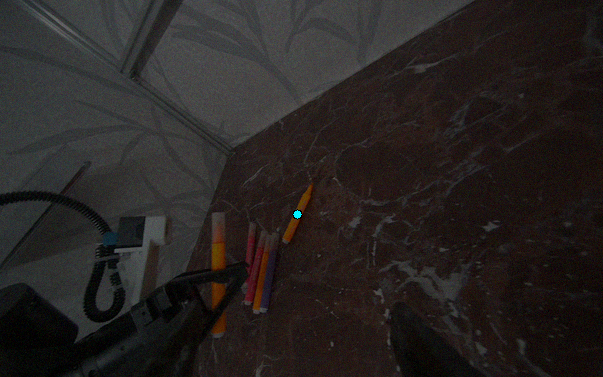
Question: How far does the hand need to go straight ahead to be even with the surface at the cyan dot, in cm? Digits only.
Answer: 28.5

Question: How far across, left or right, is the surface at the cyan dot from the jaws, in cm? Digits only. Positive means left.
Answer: -1.2

